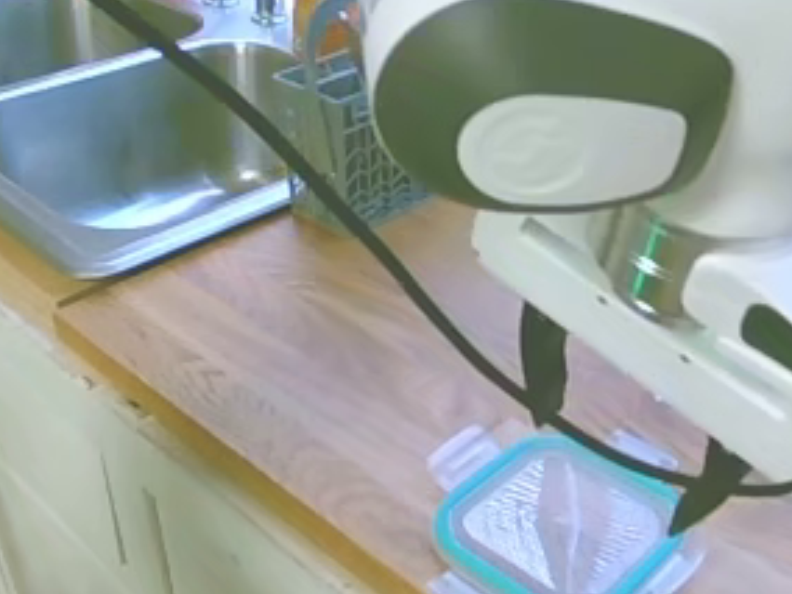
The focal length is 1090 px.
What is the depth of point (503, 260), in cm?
51.6
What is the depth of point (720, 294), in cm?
40.0
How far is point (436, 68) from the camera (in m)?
0.32
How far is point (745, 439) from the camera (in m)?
0.46
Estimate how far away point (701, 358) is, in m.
0.46
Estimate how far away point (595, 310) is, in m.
0.49
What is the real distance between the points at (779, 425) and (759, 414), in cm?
0.9
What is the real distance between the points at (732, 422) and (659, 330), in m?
0.05
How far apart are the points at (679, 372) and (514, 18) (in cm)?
21.4
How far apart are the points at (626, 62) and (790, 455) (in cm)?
21.1
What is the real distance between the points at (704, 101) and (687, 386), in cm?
18.0
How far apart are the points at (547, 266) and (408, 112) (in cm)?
18.1
